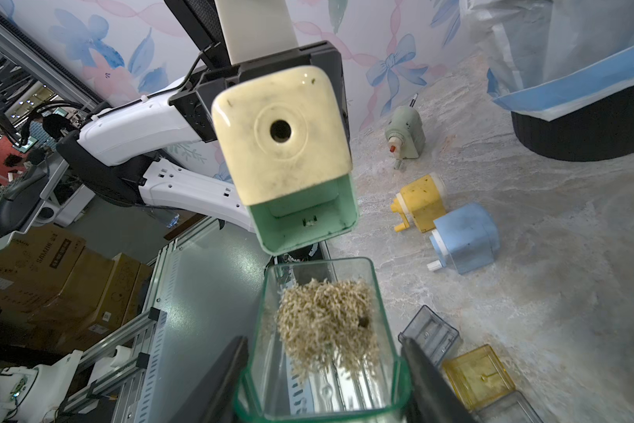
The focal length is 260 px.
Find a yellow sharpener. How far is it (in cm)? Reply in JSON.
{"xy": [417, 202], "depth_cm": 40.3}
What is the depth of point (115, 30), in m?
0.512
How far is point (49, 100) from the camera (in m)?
0.540
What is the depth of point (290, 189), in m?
0.115
